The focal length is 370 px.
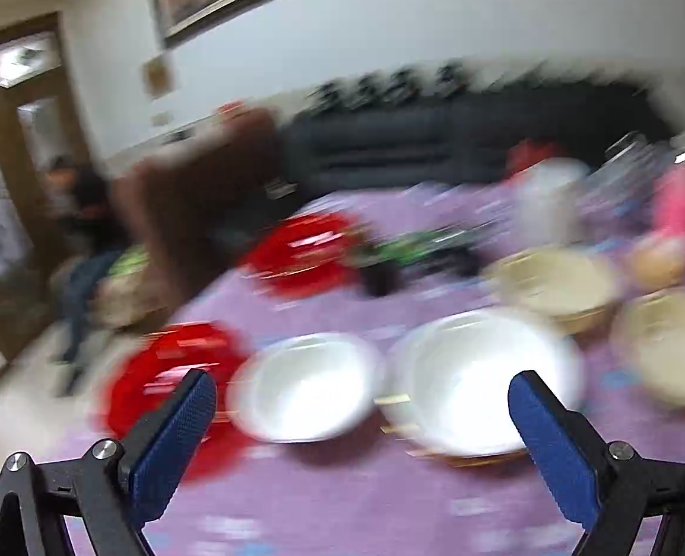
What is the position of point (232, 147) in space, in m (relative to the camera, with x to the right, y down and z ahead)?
(-0.517, -0.605, 1.571)

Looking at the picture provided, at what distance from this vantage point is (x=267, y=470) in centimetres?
29.5

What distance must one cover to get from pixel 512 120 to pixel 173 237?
143.0 centimetres

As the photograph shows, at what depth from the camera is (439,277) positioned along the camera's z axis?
475 mm

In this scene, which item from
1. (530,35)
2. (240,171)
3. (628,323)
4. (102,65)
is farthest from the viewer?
(102,65)

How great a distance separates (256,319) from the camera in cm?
49.3

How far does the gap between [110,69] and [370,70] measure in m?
2.191

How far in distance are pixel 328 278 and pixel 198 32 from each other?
2091 millimetres

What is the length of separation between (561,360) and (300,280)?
0.362 m

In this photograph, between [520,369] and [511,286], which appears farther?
[511,286]

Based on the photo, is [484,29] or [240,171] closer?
[484,29]

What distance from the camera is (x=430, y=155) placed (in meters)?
1.412

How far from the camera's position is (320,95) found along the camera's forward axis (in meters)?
1.604

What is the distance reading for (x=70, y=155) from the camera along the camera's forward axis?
7.926 feet

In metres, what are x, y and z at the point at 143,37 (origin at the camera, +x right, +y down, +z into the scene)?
(-1.434, -1.670, 1.859)

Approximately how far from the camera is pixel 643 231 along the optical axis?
416 millimetres

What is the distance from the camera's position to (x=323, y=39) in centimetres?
153.0

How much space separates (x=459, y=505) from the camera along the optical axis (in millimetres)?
228

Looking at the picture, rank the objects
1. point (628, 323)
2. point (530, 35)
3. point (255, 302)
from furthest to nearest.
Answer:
point (530, 35) > point (255, 302) > point (628, 323)

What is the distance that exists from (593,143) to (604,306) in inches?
47.62

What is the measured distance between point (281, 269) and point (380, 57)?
138.8cm

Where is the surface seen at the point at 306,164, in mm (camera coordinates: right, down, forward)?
(-174, -538, 1669)

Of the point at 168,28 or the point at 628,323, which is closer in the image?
the point at 628,323
